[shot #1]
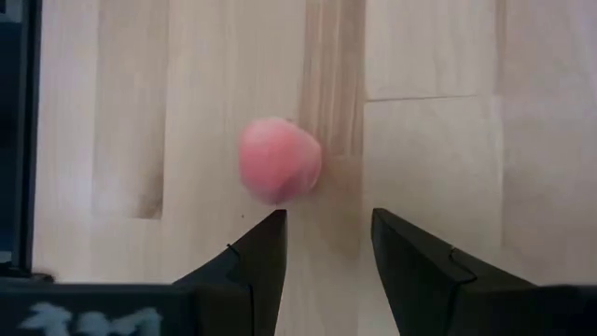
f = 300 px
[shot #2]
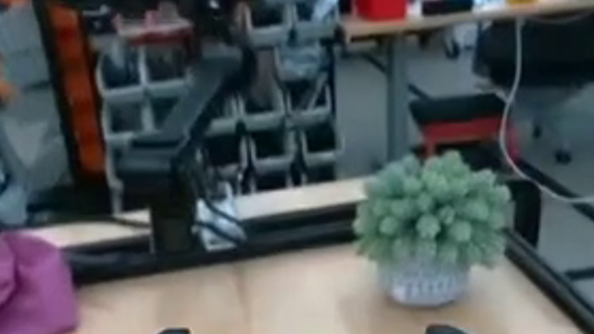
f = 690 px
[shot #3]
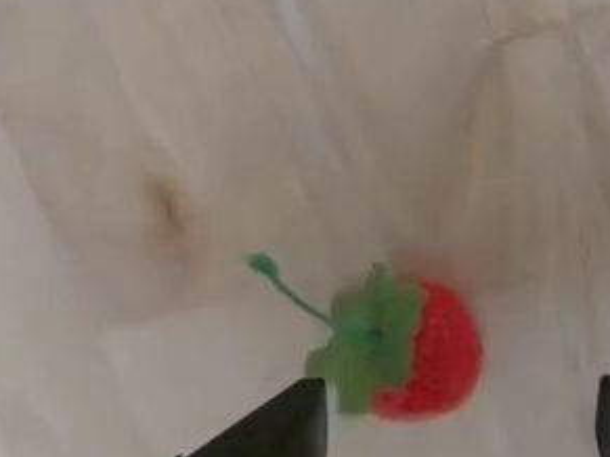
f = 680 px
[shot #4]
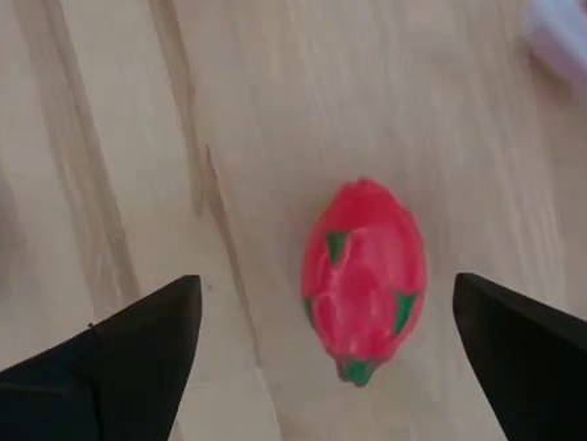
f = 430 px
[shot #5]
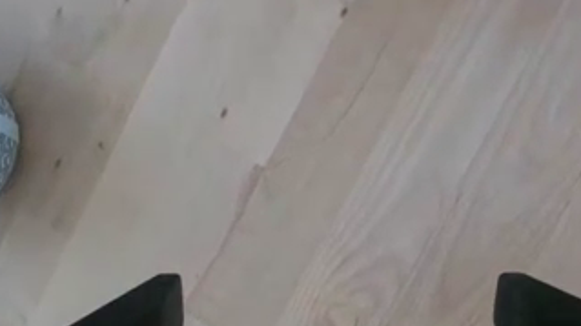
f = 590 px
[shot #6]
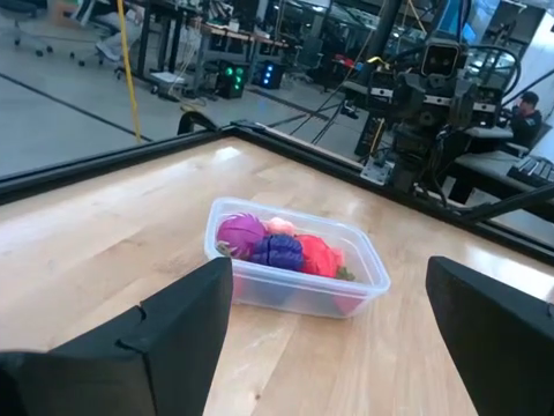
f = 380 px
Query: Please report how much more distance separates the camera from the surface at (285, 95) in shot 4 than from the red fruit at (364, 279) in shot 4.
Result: 1.4 inches
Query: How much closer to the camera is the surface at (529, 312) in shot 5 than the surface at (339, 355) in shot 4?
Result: 2.6 inches
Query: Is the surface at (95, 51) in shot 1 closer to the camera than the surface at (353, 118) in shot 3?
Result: Nope
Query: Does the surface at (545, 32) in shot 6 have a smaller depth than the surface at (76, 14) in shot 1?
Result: Nope
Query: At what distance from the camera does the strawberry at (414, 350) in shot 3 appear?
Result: 5.0 inches
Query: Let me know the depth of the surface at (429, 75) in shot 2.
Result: 160.3 inches
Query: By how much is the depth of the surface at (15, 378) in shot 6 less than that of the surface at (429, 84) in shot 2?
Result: 151.7 inches
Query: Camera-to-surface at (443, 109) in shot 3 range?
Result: 4.8 inches
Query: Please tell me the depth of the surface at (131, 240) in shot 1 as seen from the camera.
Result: 6.0 inches
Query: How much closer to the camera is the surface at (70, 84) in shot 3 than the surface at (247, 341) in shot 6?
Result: 6.6 inches
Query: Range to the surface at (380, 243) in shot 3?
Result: 5.1 inches
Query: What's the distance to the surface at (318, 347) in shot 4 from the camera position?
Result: 7.7 inches
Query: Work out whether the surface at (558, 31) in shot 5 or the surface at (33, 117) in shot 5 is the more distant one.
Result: The surface at (33, 117) in shot 5
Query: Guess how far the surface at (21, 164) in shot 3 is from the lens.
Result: 5.6 inches
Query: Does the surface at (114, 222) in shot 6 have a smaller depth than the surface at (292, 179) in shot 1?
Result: Nope
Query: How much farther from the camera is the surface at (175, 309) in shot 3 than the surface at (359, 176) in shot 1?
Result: 1.1 inches
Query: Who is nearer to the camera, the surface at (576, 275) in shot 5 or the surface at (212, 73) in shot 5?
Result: The surface at (576, 275) in shot 5
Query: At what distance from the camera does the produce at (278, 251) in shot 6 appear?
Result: 13.5 inches
